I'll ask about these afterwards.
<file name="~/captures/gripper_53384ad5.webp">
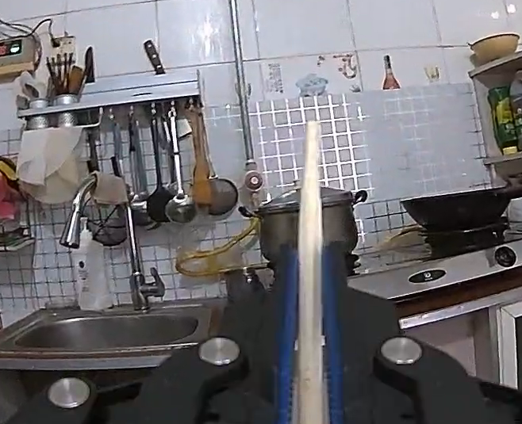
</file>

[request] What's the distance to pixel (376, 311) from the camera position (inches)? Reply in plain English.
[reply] 3.7 inches from the camera.
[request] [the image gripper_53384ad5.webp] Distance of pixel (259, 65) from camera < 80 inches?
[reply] yes
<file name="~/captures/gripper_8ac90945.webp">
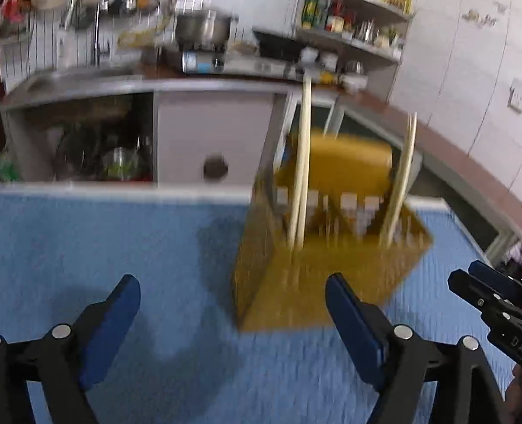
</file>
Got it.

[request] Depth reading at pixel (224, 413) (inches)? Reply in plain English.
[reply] Somewhere near 6.7 inches.
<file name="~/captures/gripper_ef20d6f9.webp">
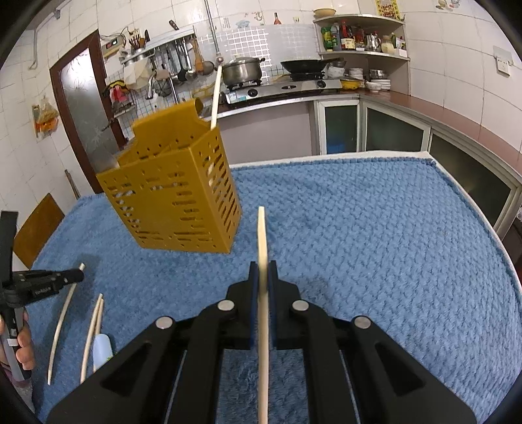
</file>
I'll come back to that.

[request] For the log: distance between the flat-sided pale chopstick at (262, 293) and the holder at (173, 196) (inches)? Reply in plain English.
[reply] Roughly 5.2 inches.
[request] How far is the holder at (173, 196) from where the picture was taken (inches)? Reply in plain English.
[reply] Somewhere near 7.4 inches.
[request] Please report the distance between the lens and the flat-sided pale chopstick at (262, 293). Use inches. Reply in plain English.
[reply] It's roughly 4.5 inches from the lens.
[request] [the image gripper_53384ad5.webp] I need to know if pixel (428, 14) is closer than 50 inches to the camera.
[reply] no
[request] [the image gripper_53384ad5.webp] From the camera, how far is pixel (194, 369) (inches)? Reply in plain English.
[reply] It's about 3.1 inches away.
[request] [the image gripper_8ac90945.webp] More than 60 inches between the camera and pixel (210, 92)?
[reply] no
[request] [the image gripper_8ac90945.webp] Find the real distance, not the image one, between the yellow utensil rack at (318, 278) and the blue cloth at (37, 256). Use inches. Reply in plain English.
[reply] They're about 11.7 inches apart.
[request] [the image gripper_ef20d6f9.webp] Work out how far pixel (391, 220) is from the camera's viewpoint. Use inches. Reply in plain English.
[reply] Around 8.7 inches.
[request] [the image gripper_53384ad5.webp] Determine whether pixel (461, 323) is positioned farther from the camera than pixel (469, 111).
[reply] no
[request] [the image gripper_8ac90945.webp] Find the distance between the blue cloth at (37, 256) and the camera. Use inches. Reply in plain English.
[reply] It's about 8.8 inches away.
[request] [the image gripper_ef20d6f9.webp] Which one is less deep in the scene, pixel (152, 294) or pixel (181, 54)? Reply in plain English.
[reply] Pixel (152, 294) is closer.
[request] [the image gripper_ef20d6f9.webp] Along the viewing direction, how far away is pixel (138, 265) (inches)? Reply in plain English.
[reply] Maybe 9.4 inches.
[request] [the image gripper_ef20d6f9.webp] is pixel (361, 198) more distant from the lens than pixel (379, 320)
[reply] yes
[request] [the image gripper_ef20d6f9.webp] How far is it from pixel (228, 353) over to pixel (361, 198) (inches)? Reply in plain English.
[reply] About 10.0 inches, straight-line.
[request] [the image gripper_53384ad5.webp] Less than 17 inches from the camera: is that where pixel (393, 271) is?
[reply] no
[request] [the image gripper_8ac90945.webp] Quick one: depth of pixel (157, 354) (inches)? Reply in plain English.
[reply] It's 7.7 inches away.
